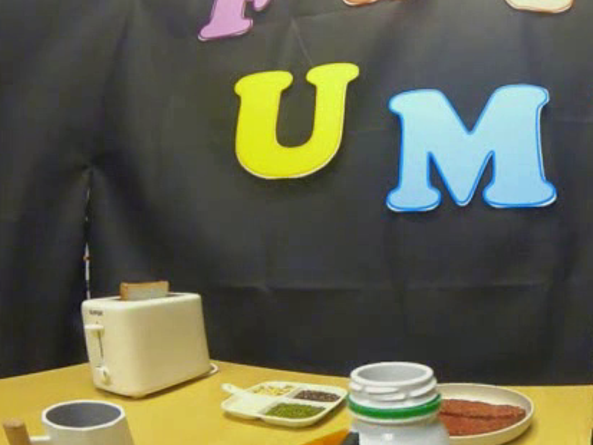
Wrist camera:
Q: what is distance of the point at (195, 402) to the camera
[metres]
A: 0.662 metres
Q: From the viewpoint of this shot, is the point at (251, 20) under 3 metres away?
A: yes
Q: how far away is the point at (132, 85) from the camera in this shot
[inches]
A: 53.2 inches
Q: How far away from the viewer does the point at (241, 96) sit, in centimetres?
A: 114.1 centimetres
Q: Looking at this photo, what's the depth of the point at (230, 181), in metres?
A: 1.110 metres
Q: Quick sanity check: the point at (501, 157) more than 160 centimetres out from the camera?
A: no
